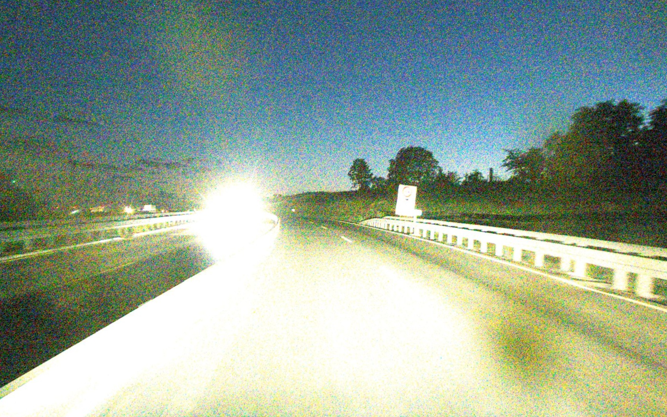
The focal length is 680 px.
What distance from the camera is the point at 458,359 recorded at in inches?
272

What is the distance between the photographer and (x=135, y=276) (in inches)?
587

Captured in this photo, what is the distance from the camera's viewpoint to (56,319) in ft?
30.0

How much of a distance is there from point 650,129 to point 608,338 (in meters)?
76.2

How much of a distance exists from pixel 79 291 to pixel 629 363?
367 inches

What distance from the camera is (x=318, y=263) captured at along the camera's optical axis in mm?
18242

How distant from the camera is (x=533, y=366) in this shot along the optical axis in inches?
260

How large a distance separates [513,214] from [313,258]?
90.8 ft

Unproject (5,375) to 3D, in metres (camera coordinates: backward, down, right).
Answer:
(-6.19, 1.44, -2.97)

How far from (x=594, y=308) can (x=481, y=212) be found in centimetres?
4252

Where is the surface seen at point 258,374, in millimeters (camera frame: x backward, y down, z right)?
(-6294, 1465, -692)

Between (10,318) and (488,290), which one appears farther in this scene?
(488,290)

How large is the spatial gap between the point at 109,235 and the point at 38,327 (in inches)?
974

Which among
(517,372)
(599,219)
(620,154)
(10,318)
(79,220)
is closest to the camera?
(517,372)

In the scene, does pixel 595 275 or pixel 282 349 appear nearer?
pixel 282 349

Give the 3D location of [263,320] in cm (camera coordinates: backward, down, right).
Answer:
(-926, 146, -95)

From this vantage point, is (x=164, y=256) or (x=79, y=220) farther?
(x=79, y=220)

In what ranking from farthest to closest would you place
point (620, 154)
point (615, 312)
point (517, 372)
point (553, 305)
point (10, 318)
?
point (620, 154) > point (553, 305) > point (615, 312) > point (10, 318) > point (517, 372)

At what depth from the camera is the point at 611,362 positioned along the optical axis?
678 centimetres

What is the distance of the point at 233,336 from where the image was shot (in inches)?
317

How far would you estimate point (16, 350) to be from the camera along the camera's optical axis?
732 cm

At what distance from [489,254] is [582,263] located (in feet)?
24.2

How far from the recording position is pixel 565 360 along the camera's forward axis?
6.87 metres
